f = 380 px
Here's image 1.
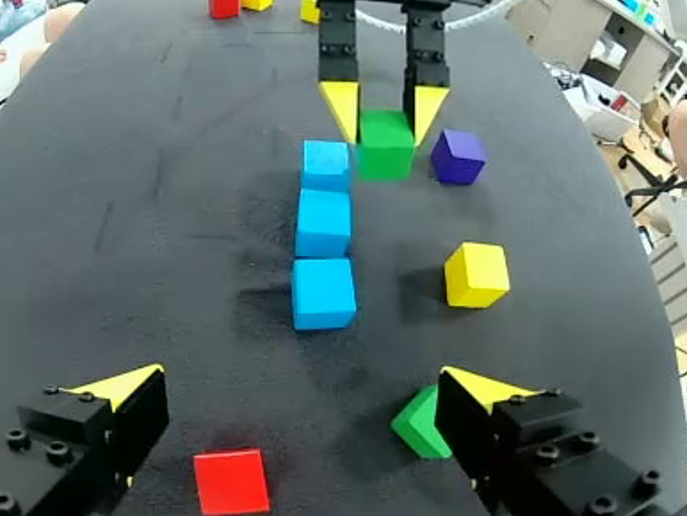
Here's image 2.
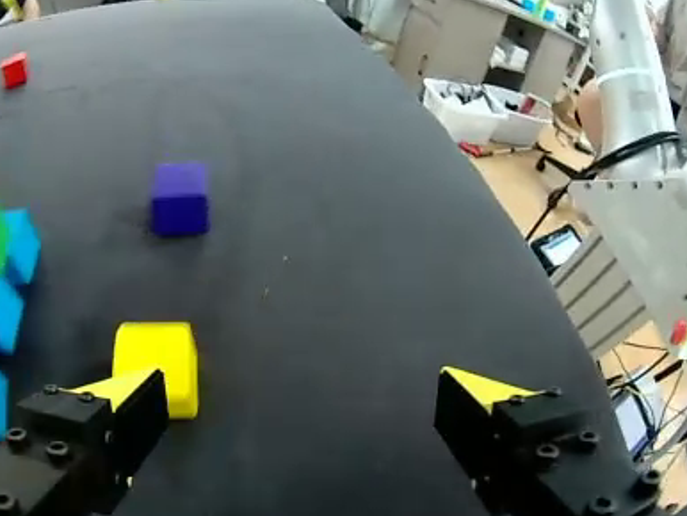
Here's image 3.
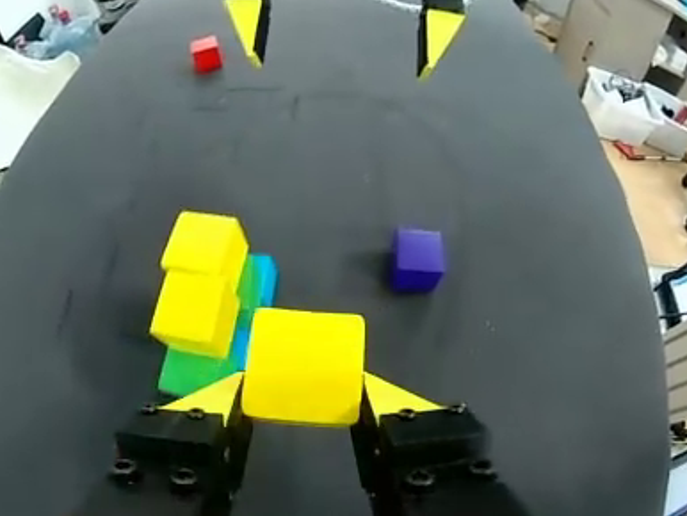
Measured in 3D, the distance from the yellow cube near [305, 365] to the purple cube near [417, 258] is 15 cm.
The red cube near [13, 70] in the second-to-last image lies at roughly 25 cm from the camera.
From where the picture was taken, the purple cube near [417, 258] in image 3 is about 23 cm away.
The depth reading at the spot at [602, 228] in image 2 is 43 cm.
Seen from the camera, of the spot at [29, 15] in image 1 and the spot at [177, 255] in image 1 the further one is the spot at [29, 15] in image 1.
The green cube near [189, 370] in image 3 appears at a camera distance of 17 cm.
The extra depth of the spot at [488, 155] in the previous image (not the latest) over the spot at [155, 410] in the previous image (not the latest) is 178 cm.
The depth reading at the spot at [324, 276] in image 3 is 26 cm.
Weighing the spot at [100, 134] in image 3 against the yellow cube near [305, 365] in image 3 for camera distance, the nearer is the yellow cube near [305, 365] in image 3.
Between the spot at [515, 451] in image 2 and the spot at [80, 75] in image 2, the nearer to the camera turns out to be the spot at [515, 451] in image 2.
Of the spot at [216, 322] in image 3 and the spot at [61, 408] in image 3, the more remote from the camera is the spot at [61, 408] in image 3.
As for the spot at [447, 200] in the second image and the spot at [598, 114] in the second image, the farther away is the spot at [598, 114] in the second image.
